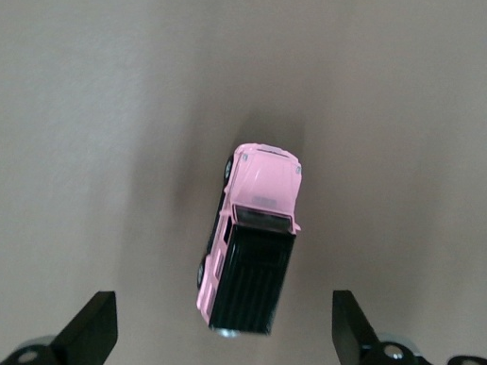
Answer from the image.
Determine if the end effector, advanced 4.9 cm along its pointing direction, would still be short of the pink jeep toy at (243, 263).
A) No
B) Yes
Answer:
B
